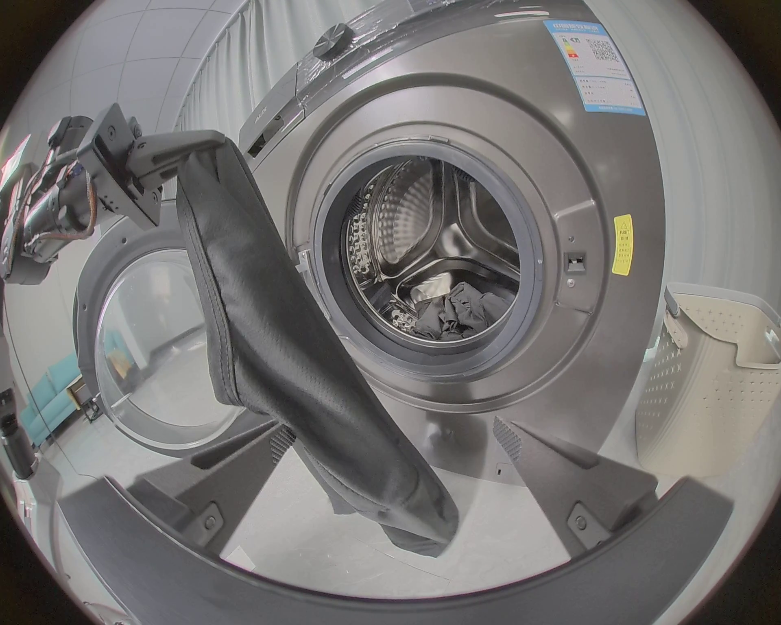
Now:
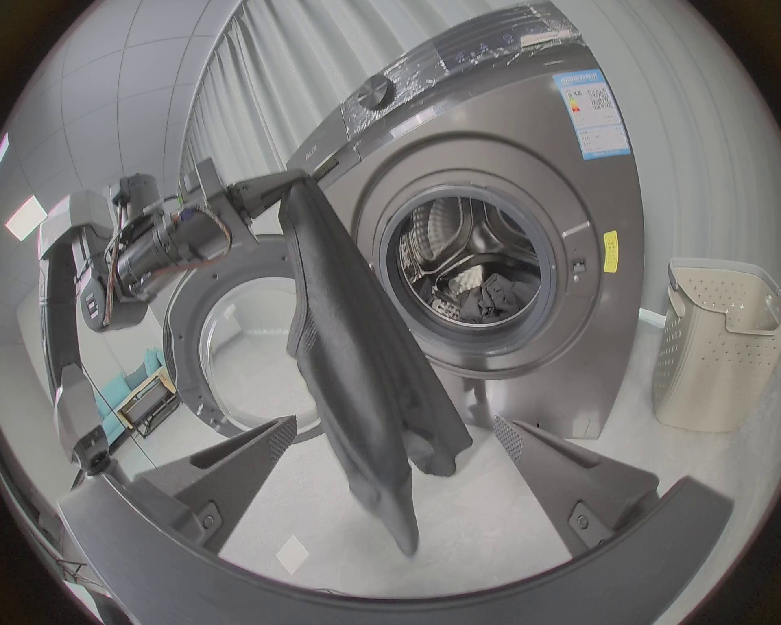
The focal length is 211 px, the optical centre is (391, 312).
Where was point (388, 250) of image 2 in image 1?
[325, 230]
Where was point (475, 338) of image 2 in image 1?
[430, 358]
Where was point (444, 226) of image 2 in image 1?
[416, 224]
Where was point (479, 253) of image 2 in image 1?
[448, 258]
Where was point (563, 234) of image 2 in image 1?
[555, 215]
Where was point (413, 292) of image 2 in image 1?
[359, 292]
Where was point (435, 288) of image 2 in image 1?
[395, 296]
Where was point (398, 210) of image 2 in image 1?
[339, 176]
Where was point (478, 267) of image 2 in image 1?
[446, 276]
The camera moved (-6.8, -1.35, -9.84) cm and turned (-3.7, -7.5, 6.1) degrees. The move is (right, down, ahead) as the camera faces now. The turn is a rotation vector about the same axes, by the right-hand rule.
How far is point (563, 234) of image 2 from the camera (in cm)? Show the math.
Same point in image 1: (555, 215)
Lens distortion: too large to triangulate
Estimated depth ≈ 22.8 cm
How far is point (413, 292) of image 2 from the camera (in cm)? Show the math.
Same point in image 1: (359, 292)
Lens distortion: small
Corrected for the turn = (359, 292) rotated by (3.7, 7.5, -6.1) degrees = (384, 281)
Parallax in x = 384 − 413 = -29 px
Pixels from centre = 384 − 391 = -7 px
Depth = (focal length × move right − pixels from centre × move ahead) / parallax = (211 × (-6.8) − (-7) × (-9.84)) / (-29) = (-1434.8 − 68.88) / (-29) = -1503.68 / (-29) = 51.9 cm
